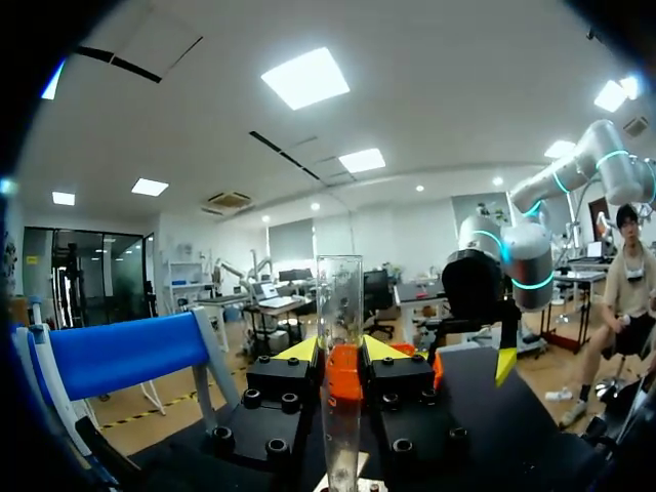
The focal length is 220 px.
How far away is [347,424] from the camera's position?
8.5 cm

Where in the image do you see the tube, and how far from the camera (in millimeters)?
(340,328), 86 millimeters

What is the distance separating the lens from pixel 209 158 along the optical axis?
2282 millimetres

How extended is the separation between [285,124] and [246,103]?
0.558 meters

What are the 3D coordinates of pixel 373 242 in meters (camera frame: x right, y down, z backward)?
(0.838, -0.354, -5.272)

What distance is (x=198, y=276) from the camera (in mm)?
4116

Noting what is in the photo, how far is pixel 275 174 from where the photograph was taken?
3.194m

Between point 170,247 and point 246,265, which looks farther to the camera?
point 246,265

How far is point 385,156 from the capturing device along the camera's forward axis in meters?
2.960

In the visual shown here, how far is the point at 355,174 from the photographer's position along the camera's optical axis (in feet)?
11.770

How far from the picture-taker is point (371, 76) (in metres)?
1.390

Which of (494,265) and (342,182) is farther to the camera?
(342,182)

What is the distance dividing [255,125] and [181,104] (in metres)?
0.875

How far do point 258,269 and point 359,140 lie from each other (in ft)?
7.811

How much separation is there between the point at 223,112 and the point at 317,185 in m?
2.463

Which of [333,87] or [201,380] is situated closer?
[201,380]

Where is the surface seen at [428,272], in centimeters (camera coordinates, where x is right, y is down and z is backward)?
(159.7, 27.1, -365.5)

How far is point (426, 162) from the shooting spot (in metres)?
3.164
